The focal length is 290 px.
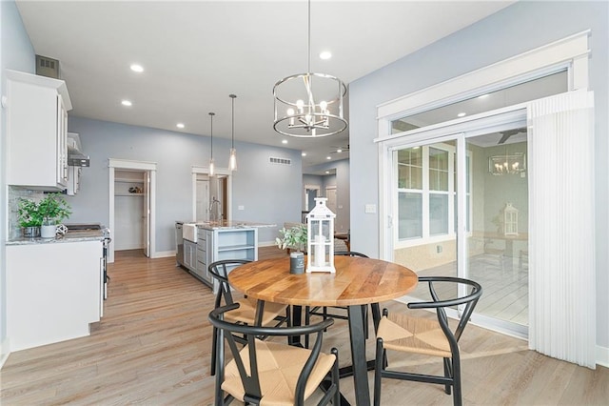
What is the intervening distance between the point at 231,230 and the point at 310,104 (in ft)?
8.31

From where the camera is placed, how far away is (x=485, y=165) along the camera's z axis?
9.61ft

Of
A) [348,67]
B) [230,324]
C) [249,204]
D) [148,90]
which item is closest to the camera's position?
[230,324]

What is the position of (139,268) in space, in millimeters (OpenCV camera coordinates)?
(-3223, 1272, 5602)

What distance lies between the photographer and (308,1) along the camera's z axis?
2.53 metres

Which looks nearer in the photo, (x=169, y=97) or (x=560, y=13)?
(x=560, y=13)

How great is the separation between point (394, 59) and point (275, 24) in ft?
5.04

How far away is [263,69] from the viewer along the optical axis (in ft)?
12.5

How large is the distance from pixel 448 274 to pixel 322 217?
2234 millimetres

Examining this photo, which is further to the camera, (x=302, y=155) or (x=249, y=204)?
(x=302, y=155)

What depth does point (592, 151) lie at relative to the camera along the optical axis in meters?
2.15

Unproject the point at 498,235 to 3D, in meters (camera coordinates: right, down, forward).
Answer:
(1.95, 0.33, 2.88)

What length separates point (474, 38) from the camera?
2.86 m

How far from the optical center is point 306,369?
1100mm

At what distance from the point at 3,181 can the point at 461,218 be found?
4231 mm

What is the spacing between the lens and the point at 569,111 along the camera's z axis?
218cm

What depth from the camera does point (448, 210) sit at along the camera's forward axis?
327 cm

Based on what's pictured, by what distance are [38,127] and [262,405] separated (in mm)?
3094

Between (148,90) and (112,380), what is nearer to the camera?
(112,380)

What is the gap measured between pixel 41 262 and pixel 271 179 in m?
6.43

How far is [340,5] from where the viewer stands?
8.46ft

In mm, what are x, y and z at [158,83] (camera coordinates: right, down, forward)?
(-2163, -1769, 4250)

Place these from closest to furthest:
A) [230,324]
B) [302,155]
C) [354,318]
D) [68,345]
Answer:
[230,324]
[354,318]
[68,345]
[302,155]
